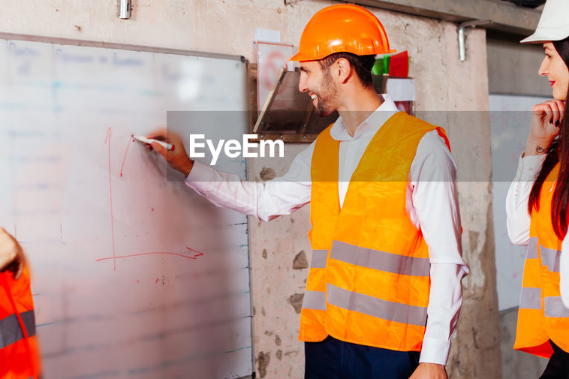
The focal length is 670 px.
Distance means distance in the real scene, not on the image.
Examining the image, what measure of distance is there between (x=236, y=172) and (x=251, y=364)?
0.76 m

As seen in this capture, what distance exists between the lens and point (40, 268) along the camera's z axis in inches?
86.6

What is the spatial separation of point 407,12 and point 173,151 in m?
1.55

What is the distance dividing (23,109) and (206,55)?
72cm

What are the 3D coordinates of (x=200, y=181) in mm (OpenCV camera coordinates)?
(-294, -30, 2349)

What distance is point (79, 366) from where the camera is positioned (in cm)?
228

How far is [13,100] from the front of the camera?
6.97 feet

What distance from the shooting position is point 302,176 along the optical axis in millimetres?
2310

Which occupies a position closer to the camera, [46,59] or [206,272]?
[46,59]

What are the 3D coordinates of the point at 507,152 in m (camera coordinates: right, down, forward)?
(1.35, -0.22, 3.97)

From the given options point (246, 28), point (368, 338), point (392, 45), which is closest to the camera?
point (368, 338)

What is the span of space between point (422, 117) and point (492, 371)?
1.44 meters

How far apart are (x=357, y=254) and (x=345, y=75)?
1.90ft

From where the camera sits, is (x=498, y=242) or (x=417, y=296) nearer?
(x=417, y=296)

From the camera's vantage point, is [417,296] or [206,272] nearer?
[417,296]

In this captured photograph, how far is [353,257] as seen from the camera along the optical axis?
6.38 feet

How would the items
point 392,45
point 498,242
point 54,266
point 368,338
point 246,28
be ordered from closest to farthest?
point 368,338 → point 54,266 → point 246,28 → point 392,45 → point 498,242

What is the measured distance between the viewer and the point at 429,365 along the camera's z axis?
182 cm

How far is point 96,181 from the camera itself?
229cm

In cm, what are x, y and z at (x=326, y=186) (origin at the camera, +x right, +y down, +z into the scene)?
(13, -1, 209)

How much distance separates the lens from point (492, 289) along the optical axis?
367cm

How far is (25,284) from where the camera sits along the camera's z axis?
1456 mm

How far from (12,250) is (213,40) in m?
1.53
